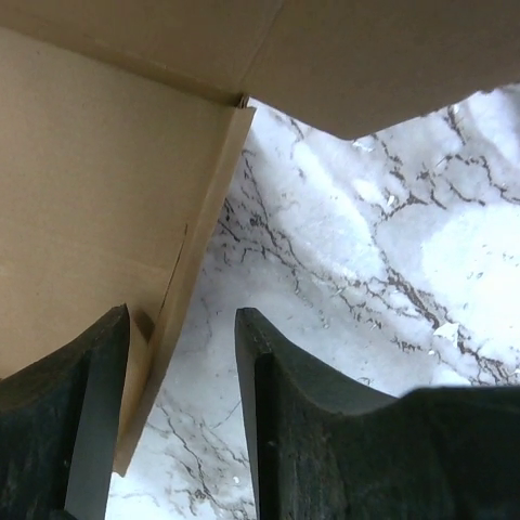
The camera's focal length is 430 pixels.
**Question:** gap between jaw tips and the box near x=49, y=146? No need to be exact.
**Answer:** 0.07 m

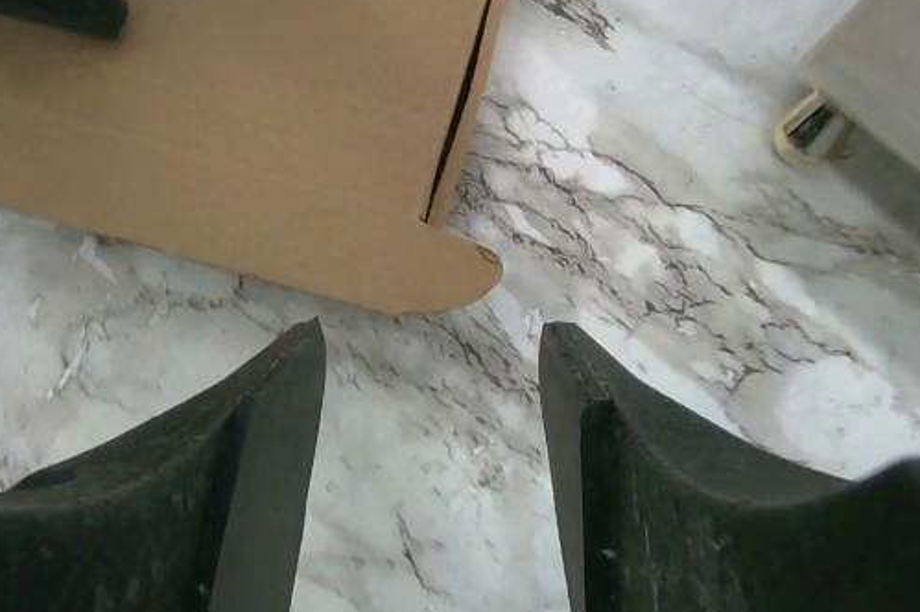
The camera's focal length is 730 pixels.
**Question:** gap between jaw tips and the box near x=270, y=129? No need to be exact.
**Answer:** 0.11 m

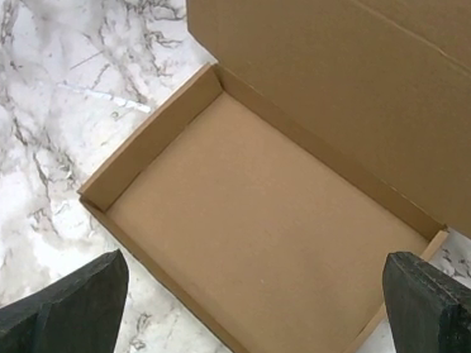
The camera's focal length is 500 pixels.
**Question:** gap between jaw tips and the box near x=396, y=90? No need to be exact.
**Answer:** 0.14 m

